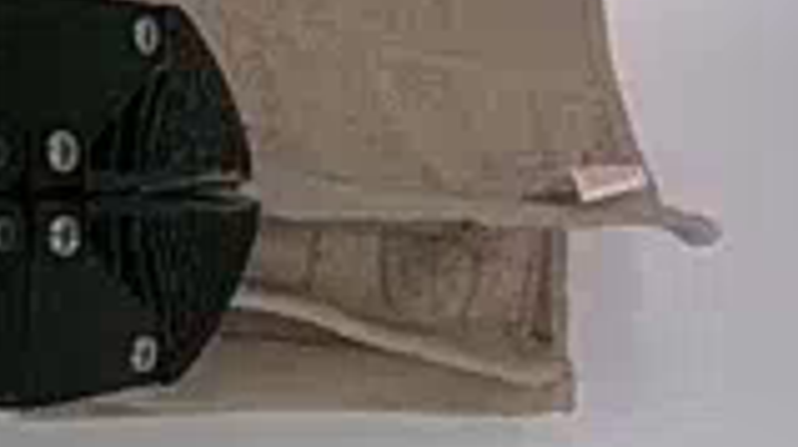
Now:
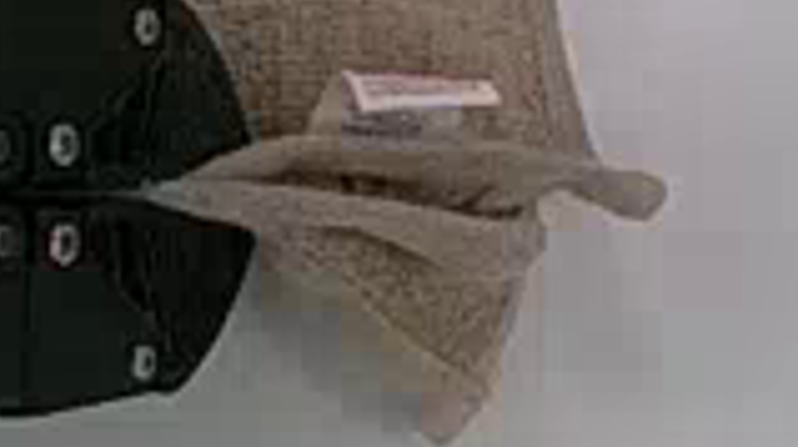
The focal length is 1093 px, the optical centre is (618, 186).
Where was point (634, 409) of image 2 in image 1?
out of view
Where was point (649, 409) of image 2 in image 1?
out of view
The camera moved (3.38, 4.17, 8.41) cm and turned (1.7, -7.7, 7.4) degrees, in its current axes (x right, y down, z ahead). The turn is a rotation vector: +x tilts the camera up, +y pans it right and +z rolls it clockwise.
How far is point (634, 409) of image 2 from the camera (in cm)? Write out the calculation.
Match in image 1: out of view, so can't triangulate
Estimated depth ≈ 25.3 cm
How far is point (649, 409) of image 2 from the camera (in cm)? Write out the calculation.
Match in image 1: out of view, so can't triangulate
Estimated depth ≈ 25.5 cm
